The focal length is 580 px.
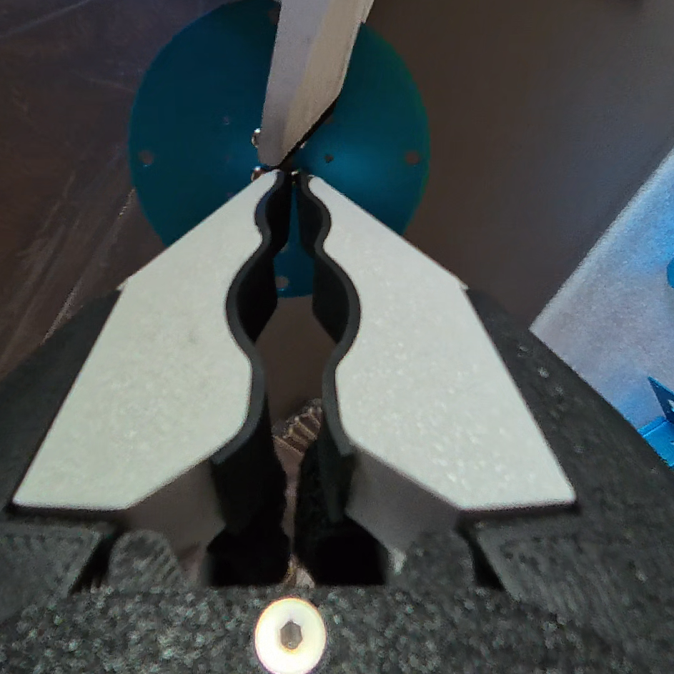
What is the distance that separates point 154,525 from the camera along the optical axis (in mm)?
67

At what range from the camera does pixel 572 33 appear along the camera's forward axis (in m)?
0.203

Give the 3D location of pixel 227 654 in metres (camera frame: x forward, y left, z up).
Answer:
(0.053, 0.010, -0.026)

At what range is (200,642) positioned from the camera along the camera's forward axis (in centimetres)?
5.4

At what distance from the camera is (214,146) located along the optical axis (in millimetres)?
144

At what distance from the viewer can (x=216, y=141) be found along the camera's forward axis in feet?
0.471

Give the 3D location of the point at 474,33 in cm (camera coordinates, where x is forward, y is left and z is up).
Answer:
(19.6, -5.0, 11.1)

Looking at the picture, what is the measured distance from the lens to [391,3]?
18.6 centimetres

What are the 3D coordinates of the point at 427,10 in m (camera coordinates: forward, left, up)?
(0.189, -0.032, 0.117)

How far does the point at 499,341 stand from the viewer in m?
0.089

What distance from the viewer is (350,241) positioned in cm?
10.6

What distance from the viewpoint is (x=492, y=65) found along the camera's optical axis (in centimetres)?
20.2
